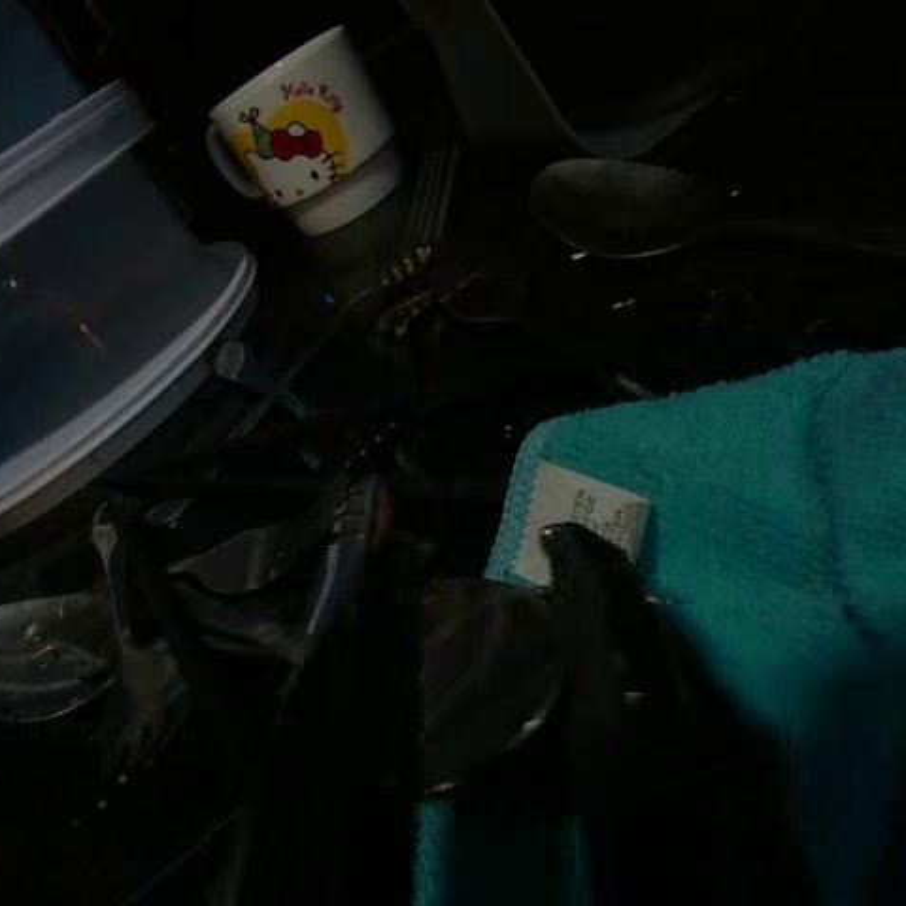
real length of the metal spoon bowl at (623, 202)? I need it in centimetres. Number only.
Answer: 6.2
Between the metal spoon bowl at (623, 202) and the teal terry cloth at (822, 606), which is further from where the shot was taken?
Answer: metal spoon bowl
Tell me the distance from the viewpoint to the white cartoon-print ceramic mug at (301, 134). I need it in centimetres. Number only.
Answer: 39.8
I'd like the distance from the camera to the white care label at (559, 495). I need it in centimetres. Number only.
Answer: 14.0
